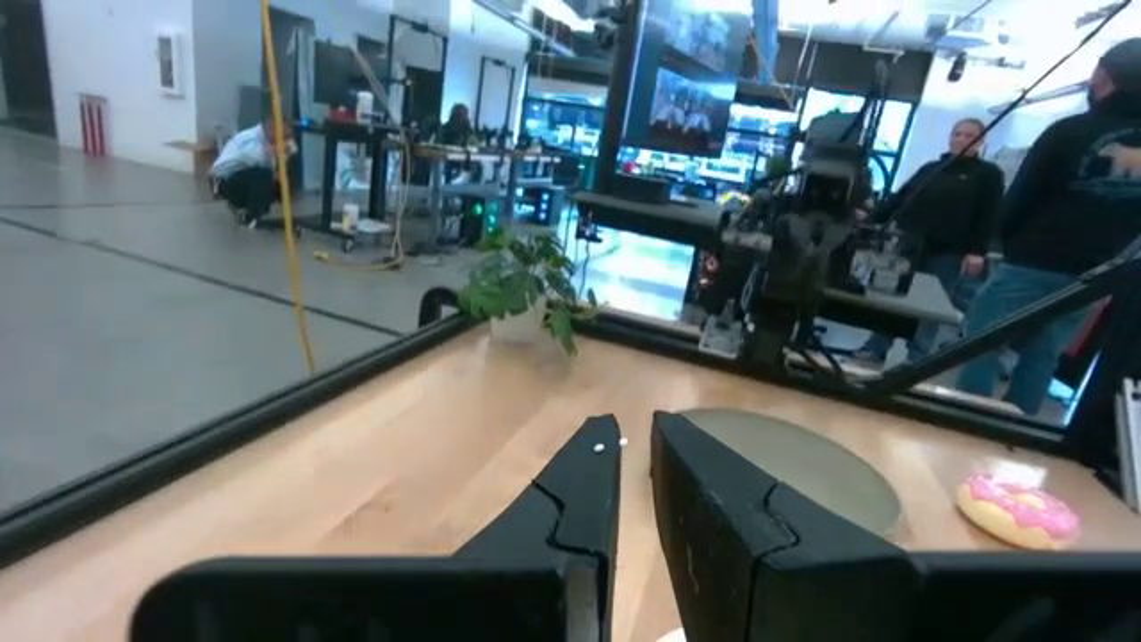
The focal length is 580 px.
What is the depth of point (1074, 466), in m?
0.617
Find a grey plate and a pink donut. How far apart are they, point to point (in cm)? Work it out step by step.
Grey plate: at (783, 453), depth: about 51.2 cm
Pink donut: at (1017, 509), depth: about 45.2 cm
Gap across the image: about 16.8 cm
Depth gap = 51.2 - 45.2 = 6.0 cm
Straight-line distance = sqrt(gap across the image^2 + depth gap^2) = sqrt(16.8^2 + 6.0^2) = 17.8 cm
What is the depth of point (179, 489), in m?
0.362
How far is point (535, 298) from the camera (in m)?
0.668
